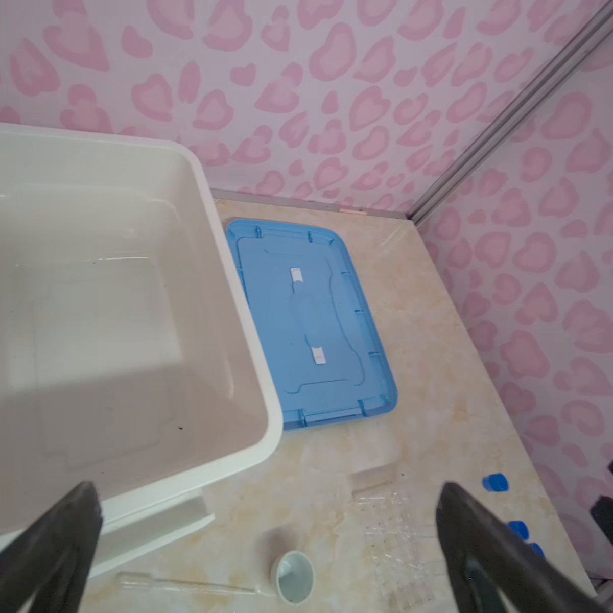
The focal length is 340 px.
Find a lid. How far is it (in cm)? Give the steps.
Location: (309, 309)
Edges: (284, 223), (344, 420)
Apparent span = √((344 - 284)² + (420 - 223)²) = 206 px
Real span ≈ 33.4 cm
Depth = focal length × real span / apparent span = 340 × 33.4 / 206 = 55.1 cm
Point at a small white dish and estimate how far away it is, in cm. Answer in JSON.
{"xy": [292, 571], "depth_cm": 37.6}
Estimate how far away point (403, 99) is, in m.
0.589
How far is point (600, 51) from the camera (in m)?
0.554
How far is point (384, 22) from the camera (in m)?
0.478
